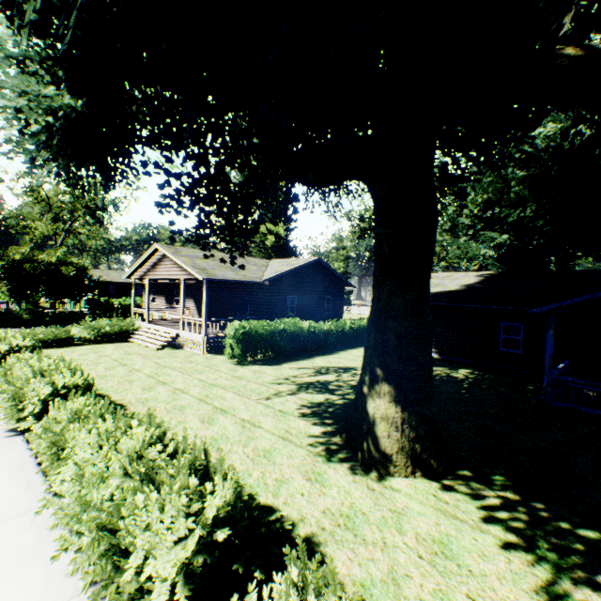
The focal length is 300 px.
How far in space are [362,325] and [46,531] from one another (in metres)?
22.0

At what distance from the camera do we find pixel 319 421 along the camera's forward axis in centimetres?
924

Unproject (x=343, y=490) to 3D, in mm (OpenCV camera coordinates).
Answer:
(859, 3824, 6043)

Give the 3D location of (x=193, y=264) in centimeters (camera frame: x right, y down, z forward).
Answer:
(-655, -222, 1845)

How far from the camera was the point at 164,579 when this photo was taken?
3236mm

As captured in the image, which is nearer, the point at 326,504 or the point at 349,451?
the point at 326,504

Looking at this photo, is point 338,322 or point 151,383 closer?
point 151,383

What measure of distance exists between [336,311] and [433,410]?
2139cm

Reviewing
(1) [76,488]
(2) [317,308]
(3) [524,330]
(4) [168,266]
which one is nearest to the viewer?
(1) [76,488]

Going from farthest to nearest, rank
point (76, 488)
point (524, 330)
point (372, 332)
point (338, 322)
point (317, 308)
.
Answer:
point (317, 308) > point (338, 322) > point (524, 330) > point (372, 332) > point (76, 488)

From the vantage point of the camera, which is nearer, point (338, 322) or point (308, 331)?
point (308, 331)

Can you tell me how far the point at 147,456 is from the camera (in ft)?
16.1

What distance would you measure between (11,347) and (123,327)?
28.0 feet

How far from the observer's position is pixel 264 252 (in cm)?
3828

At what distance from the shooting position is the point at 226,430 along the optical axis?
8406mm

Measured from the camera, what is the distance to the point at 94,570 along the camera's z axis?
11.9ft

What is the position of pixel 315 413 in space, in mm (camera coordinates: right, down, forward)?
(475, 3689, 9797)

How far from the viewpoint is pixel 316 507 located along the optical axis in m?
5.54

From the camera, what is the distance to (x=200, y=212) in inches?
402

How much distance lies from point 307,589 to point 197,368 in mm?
12579

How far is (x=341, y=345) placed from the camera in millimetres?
22000

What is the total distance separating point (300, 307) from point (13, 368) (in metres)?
16.9

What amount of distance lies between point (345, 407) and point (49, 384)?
887cm
